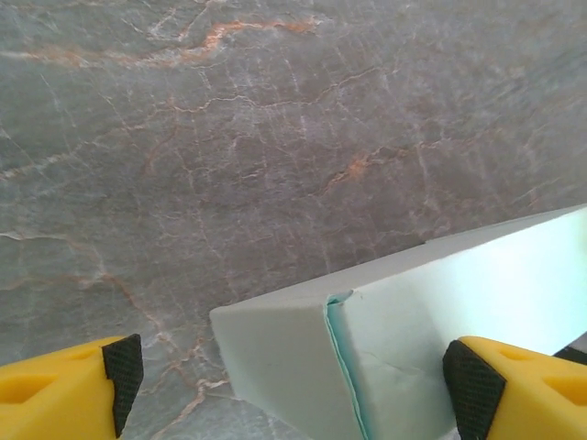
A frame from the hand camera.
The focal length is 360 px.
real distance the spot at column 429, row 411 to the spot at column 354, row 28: 9.9 inches
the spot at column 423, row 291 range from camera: 3.9 inches
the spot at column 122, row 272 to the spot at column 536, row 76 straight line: 17.0 inches
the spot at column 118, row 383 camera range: 3.3 inches
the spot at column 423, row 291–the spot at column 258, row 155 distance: 5.0 inches
